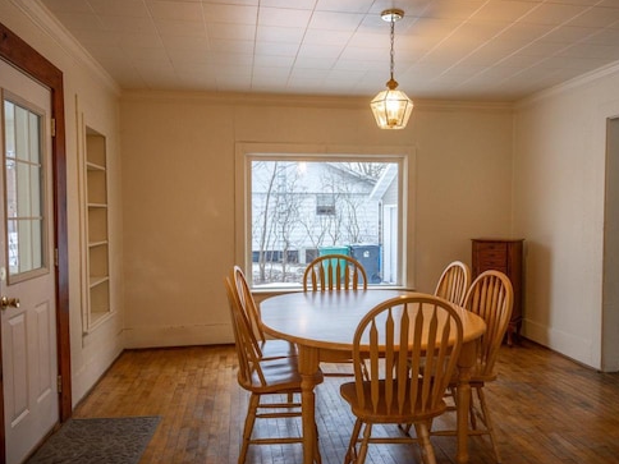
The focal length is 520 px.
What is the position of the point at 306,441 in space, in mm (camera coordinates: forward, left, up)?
(2337, 13, -938)

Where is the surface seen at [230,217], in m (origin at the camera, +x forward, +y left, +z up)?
(4.97, 0.73, 0.13)

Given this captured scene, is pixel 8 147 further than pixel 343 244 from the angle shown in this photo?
No

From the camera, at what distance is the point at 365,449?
2.15 meters

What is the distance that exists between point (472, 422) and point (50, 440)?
233 cm

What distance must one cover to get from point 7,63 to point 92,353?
84.8 inches

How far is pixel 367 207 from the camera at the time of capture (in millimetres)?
5327

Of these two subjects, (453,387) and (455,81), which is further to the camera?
(455,81)

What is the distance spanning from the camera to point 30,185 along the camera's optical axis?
9.39 ft

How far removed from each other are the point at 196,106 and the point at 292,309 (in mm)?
2663

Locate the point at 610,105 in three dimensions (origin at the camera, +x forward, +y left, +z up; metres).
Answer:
(3.84, -2.27, 0.95)

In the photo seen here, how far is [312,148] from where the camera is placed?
505 centimetres

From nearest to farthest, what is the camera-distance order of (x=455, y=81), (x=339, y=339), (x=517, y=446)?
(x=339, y=339)
(x=517, y=446)
(x=455, y=81)

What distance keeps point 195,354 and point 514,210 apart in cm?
343

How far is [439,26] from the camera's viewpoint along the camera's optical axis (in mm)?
3080

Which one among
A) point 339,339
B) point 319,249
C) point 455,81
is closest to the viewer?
point 339,339

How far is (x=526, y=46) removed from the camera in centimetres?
342

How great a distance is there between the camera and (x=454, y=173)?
5229mm

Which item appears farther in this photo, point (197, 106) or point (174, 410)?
point (197, 106)

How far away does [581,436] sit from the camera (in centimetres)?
284

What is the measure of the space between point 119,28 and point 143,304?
256 cm

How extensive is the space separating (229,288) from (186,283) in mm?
2592

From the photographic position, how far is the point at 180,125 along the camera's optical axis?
4.88 m
